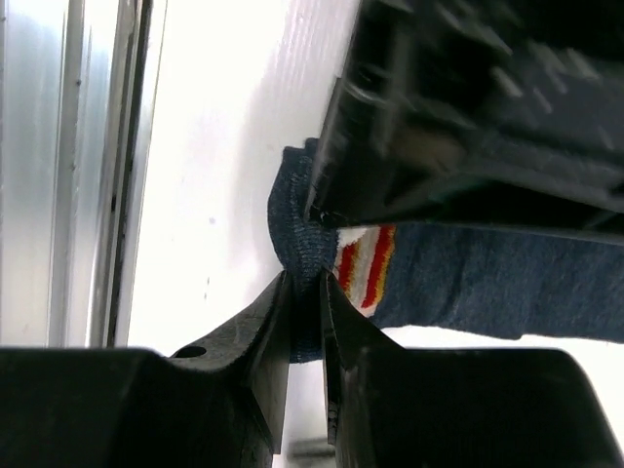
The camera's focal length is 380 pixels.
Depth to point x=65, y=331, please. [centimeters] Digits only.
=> 17.9
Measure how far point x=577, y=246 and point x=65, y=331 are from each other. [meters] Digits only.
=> 0.245
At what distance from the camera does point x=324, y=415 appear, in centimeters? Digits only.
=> 20.6
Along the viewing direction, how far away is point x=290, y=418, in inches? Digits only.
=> 8.1
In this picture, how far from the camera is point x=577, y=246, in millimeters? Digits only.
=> 179
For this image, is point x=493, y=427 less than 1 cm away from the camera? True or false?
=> false
